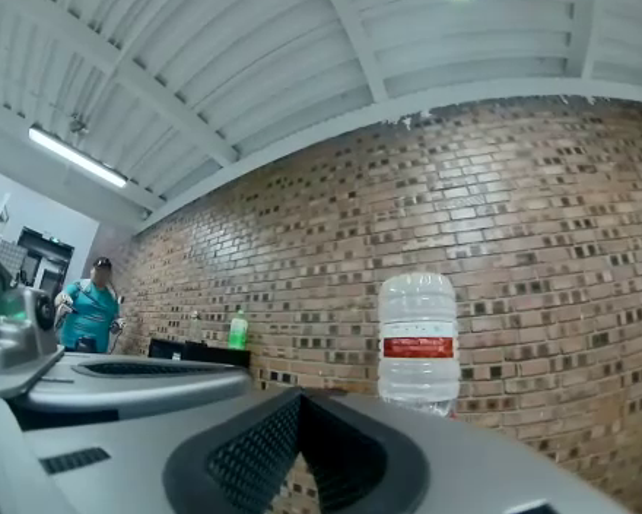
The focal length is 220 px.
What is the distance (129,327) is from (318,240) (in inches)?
90.23

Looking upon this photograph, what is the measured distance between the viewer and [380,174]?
1180mm

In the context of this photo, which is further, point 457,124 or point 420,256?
point 457,124

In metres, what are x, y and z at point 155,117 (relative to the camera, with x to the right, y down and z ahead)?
(-1.544, -1.381, 1.605)

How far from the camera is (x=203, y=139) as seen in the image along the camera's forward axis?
1.726 m

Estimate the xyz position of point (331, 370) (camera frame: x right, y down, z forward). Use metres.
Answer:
(0.053, 0.485, 0.877)

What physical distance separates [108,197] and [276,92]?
2729 mm

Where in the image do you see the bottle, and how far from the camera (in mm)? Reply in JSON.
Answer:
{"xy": [420, 339], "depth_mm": 528}

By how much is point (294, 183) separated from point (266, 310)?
33.53 inches

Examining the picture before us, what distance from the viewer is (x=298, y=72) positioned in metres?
1.428

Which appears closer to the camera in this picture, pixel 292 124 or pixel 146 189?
pixel 292 124

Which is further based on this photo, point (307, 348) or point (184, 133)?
point (184, 133)

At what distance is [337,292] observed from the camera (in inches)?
39.87

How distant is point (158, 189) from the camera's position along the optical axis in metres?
2.484

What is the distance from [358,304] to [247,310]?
643 mm

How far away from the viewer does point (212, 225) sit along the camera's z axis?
1692 mm

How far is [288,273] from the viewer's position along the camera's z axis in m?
1.173

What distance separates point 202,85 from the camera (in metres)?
1.419

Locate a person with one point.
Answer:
(94,311)
